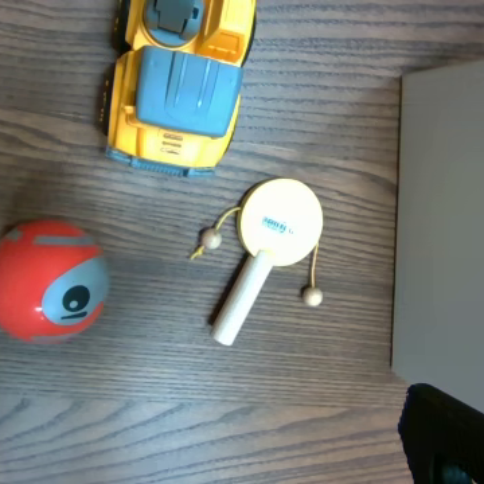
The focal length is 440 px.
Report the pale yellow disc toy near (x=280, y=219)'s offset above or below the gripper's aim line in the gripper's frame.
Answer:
It's 25 millimetres down in the gripper's frame.
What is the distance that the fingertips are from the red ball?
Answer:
approx 111 millimetres
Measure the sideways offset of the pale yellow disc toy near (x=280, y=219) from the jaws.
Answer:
50 millimetres right, roughly.
